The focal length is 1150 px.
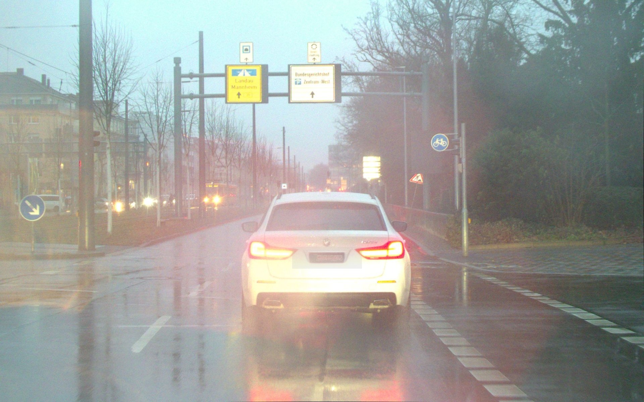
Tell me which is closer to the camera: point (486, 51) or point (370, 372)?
point (370, 372)

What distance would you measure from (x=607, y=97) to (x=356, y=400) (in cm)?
2913

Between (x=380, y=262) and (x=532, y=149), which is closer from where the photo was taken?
(x=380, y=262)

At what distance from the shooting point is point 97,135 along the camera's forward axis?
26.4 metres

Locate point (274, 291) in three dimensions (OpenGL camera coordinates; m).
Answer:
(-0.44, -0.93, -11.35)

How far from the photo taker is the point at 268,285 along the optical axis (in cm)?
1142

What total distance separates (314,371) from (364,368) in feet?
1.64

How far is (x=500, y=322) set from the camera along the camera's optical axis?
36.8 ft

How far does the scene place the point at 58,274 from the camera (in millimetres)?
26298

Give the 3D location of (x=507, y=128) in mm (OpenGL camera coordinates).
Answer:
(5991, 2189, -36708)

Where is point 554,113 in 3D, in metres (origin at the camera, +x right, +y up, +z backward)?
(8.30, 2.94, -40.73)

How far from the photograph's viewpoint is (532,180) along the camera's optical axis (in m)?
34.7

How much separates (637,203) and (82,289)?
1670 centimetres

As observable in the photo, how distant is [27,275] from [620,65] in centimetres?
2728

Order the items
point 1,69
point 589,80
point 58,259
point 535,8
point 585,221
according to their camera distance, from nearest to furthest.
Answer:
1. point 58,259
2. point 1,69
3. point 585,221
4. point 589,80
5. point 535,8

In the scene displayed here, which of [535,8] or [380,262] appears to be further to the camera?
[535,8]

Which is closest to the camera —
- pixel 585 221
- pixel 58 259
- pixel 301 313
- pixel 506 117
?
pixel 301 313

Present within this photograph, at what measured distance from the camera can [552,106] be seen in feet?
134

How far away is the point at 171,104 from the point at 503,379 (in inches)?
1505

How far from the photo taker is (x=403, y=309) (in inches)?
448

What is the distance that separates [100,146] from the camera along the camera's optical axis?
87.0 feet

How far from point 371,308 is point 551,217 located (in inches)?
1008

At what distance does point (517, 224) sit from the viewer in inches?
1301
